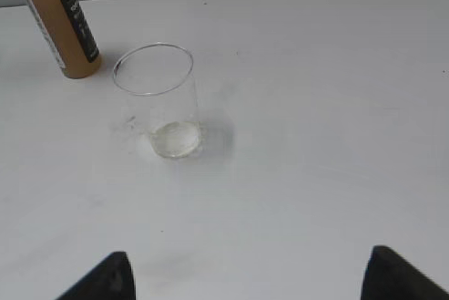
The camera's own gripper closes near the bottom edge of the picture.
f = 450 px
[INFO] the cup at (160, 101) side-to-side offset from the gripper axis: 7.1 centimeters to the left.
